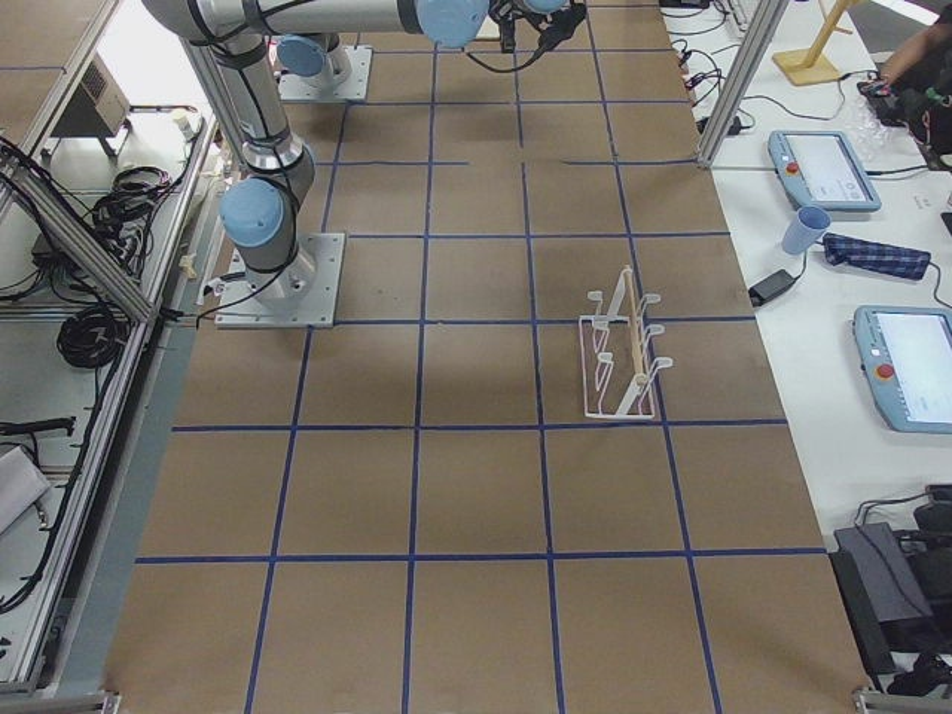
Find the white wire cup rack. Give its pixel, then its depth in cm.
(618, 374), 111.7 cm
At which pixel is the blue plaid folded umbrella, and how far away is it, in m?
(869, 255), 1.309 m
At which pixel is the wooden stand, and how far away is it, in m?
(811, 64), 1.705 m
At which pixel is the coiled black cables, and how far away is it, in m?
(91, 336), 1.992 m
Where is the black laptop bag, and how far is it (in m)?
(890, 610), 0.894 m
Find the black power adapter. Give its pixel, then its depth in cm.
(781, 281), 130.3 cm
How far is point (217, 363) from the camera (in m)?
1.132
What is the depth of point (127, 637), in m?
0.887
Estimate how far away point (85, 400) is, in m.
1.813
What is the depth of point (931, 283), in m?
1.315
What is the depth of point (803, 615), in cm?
89.5
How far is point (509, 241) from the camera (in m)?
1.297
